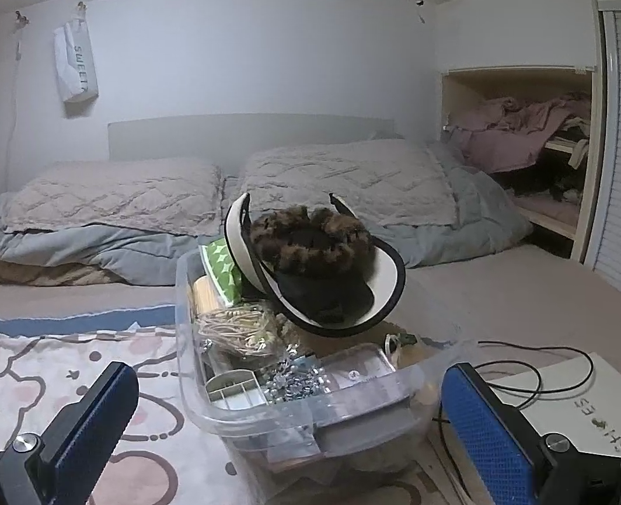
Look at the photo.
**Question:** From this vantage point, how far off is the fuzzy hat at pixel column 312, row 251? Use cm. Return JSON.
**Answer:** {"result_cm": 33.7}

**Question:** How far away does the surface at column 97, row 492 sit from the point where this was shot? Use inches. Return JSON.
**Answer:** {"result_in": 11.5}

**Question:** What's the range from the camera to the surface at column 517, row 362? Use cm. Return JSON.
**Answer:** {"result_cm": 54.0}

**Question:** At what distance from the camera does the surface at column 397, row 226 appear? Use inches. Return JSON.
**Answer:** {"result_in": 37.9}

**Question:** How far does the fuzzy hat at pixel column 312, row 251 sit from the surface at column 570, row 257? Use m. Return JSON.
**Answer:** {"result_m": 0.949}

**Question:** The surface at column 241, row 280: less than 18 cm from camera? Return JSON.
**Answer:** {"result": false}

